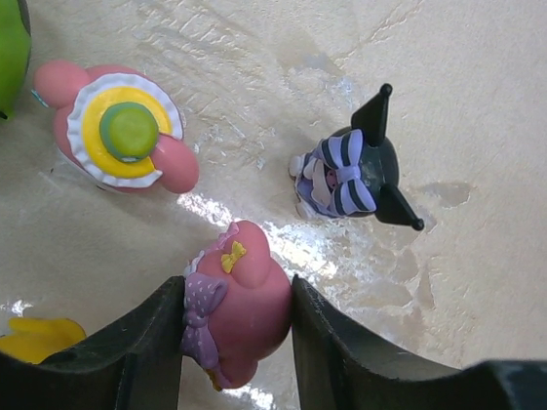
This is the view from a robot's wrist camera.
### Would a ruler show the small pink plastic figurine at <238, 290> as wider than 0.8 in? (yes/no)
Yes.

